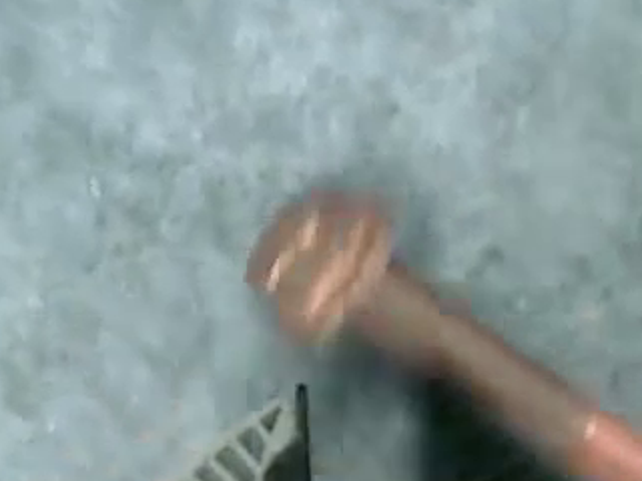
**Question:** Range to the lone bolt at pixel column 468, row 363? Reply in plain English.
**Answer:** Measured from the camera, the lone bolt at pixel column 468, row 363 is 12.5 centimetres away.

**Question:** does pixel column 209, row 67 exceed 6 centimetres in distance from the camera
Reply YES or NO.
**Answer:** YES

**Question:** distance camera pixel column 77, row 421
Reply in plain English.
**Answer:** From the viewpoint of this photo, pixel column 77, row 421 is 14.0 centimetres away.

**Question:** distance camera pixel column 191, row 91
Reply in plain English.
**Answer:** The range from the camera to pixel column 191, row 91 is 12.6 centimetres.

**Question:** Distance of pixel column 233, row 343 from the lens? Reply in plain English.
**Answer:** The depth of pixel column 233, row 343 is 13.5 centimetres.

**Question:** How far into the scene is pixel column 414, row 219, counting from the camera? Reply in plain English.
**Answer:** The range from the camera to pixel column 414, row 219 is 13.0 centimetres.

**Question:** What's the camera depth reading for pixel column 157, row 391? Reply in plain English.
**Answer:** The camera's distance to pixel column 157, row 391 comes out to 13.8 centimetres.

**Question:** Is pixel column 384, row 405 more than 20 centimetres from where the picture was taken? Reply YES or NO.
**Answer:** NO

